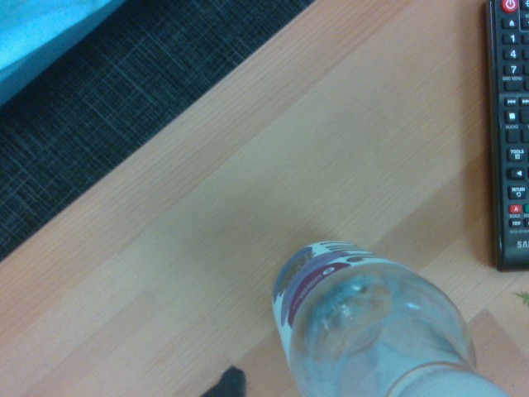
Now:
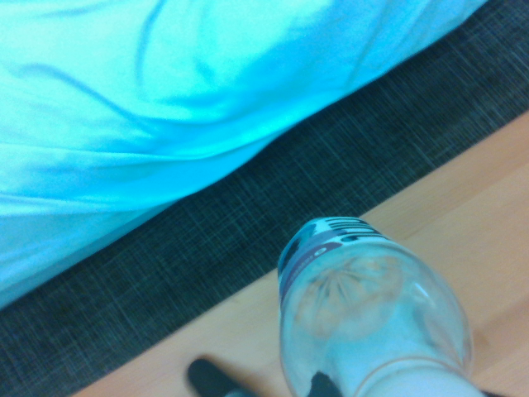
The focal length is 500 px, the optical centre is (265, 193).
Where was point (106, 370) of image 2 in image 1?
out of view
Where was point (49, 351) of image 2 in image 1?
out of view
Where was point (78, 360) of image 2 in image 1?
out of view
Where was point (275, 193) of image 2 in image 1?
[65, 148]
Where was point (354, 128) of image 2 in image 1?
[154, 49]
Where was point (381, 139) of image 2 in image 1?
[191, 59]
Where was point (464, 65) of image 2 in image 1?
out of view
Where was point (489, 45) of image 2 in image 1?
out of view
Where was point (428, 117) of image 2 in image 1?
[244, 25]
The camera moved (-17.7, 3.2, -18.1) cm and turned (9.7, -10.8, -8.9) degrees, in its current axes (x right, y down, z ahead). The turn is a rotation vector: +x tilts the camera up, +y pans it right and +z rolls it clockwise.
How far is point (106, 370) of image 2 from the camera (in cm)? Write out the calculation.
Same point in image 1: out of view, so can't triangulate
Estimated depth ≈ 98.8 cm
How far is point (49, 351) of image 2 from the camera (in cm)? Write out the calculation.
Same point in image 1: out of view, so can't triangulate
Estimated depth ≈ 100.3 cm
